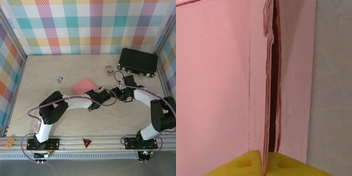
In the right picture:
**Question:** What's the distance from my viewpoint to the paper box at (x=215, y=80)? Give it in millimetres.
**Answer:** Approximately 134 millimetres.

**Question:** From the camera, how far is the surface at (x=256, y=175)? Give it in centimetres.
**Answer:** Approximately 7.3 centimetres.

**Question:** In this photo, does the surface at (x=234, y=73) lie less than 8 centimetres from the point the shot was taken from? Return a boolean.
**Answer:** False

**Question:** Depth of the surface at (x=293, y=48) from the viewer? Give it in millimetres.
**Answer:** Approximately 116 millimetres.

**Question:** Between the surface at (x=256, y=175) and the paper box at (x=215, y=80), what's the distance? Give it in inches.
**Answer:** Approximately 2.8 inches.

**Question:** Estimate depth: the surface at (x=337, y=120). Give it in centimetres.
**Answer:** Approximately 12.4 centimetres.

